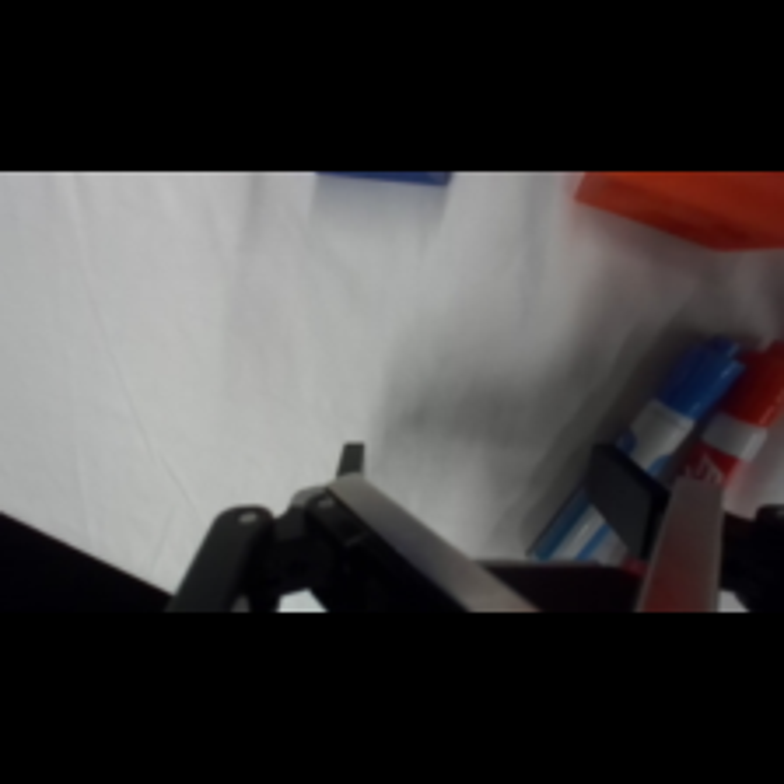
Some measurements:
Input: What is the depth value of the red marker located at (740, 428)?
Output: 14.8 centimetres
